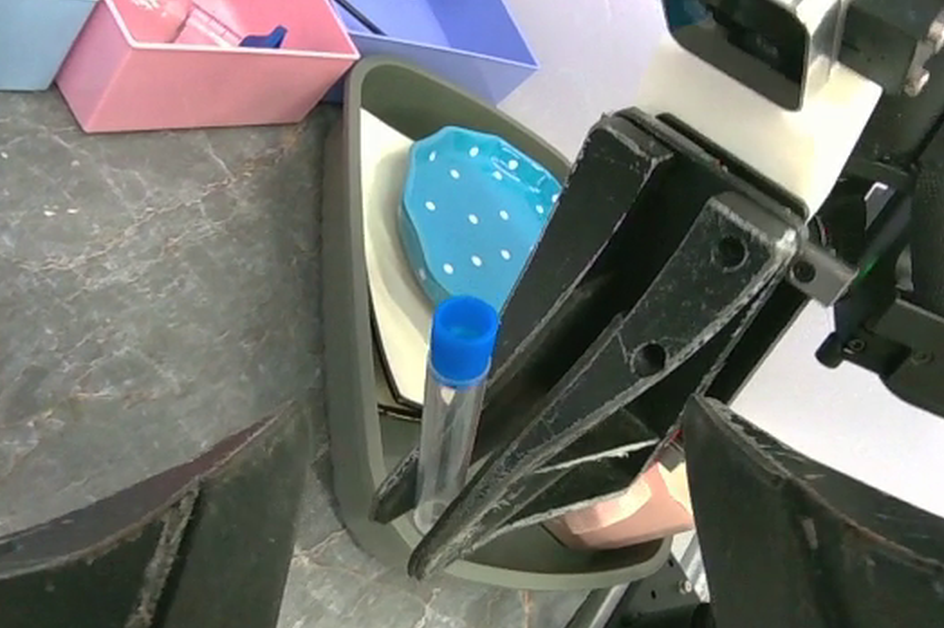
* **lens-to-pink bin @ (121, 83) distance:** 33.8 cm.
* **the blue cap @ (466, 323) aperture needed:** 1.2 cm.
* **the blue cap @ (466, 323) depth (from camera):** 13.4 cm.
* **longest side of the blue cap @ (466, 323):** 1.8 cm.
